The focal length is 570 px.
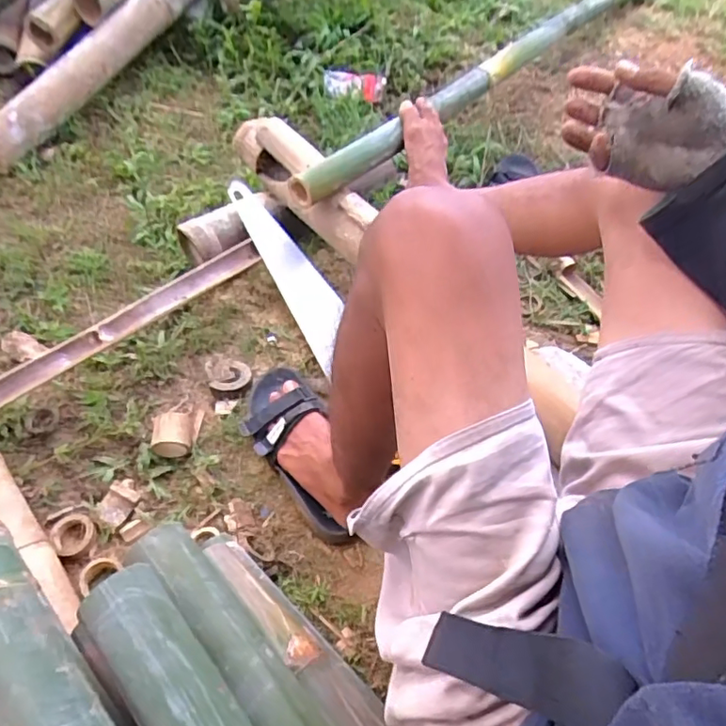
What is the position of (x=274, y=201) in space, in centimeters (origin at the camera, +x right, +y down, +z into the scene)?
(-16.3, -29.5, 103.6)

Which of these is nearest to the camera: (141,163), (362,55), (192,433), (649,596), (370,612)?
(649,596)

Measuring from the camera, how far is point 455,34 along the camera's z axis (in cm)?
137.0

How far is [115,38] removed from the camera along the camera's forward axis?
1.375m

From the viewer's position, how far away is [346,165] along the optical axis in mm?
910

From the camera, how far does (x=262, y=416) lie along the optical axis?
33.40 inches

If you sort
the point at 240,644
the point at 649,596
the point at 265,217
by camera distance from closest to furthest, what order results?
the point at 649,596 < the point at 240,644 < the point at 265,217

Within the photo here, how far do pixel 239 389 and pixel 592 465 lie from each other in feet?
1.777

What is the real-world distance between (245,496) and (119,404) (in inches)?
9.93

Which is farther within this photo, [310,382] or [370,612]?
[310,382]

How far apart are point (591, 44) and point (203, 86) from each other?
0.970 metres

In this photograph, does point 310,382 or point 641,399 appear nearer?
point 641,399

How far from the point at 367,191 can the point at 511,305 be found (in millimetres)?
787

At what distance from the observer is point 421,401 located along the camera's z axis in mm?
397

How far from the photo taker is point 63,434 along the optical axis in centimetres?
83.8

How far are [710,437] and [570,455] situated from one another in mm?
128

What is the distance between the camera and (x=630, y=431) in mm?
547

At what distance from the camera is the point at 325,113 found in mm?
1319

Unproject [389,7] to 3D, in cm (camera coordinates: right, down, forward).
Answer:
(6.8, -89.6, 142.9)

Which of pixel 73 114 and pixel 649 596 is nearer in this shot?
pixel 649 596

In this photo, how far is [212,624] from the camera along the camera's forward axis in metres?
0.516

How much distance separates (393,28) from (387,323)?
4.100ft

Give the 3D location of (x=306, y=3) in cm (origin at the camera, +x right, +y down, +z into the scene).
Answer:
(-15.0, -95.0, 149.4)
